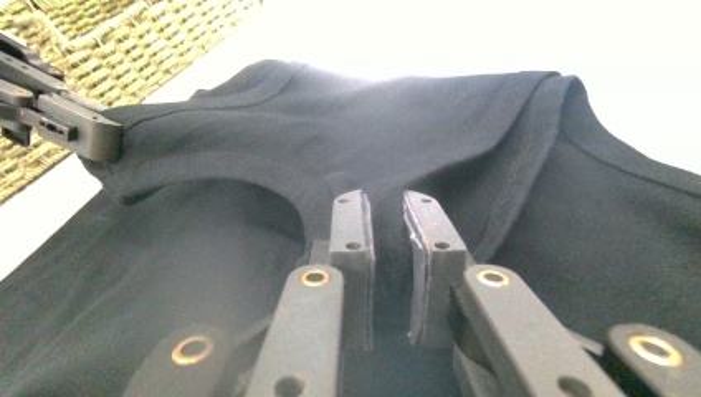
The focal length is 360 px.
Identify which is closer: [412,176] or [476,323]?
[476,323]

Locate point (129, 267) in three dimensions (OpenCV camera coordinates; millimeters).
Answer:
(-126, 40, 205)

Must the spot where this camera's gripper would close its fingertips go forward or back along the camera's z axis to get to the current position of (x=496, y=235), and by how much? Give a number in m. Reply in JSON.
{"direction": "forward", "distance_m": 0.024}

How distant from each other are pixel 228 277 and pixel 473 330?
137mm

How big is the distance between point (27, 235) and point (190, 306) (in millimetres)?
211

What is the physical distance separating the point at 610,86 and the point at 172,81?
399mm

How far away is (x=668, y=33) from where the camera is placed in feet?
0.726

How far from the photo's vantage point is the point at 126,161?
0.668ft

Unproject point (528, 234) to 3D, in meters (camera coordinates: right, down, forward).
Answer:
(0.071, 0.014, 0.143)

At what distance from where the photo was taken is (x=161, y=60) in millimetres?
384

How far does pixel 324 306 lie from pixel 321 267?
0.013 metres

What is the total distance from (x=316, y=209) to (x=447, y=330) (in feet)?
0.307

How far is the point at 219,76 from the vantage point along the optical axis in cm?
37.0

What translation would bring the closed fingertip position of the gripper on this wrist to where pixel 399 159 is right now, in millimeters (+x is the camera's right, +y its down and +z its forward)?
(15, -25, 63)

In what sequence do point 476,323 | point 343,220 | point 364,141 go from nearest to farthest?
1. point 476,323
2. point 343,220
3. point 364,141

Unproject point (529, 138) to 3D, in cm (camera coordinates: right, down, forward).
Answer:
(8.4, -2.8, 16.7)

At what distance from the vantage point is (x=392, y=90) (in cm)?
21.4

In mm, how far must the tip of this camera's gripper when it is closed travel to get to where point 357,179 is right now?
61

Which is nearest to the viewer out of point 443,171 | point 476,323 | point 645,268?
point 476,323

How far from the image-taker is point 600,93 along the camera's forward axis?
0.676ft

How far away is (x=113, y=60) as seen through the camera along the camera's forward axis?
1.152ft

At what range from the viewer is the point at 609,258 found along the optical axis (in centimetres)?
12.3

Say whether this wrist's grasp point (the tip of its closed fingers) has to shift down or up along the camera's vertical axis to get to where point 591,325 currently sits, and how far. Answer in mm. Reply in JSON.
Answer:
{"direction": "down", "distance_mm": 30}

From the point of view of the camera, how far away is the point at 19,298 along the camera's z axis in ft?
0.713

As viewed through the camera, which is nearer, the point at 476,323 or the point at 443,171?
the point at 476,323

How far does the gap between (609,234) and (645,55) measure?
154 mm

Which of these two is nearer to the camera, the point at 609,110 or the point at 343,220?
the point at 343,220
